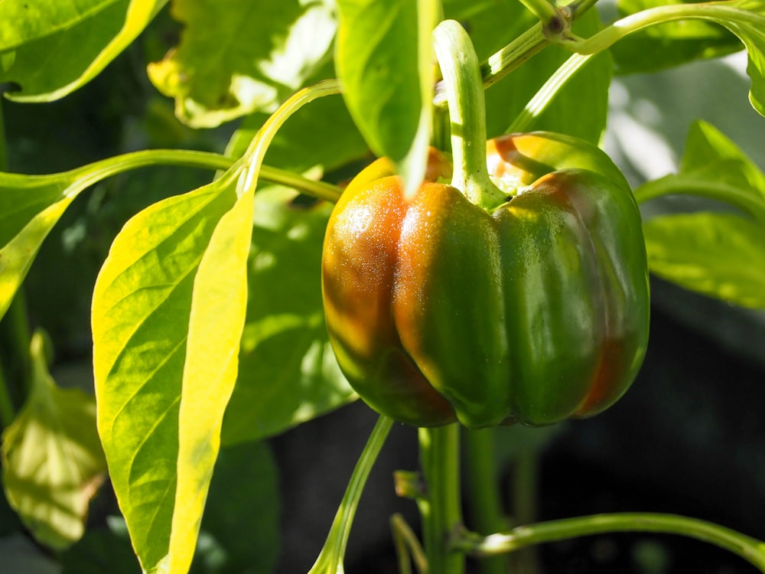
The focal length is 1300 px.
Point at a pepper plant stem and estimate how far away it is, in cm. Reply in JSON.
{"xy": [465, 113], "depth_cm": 29.7}
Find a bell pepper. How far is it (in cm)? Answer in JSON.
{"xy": [490, 285], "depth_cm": 29.7}
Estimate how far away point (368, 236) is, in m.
0.299
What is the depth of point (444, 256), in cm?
29.4
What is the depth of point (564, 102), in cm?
37.2
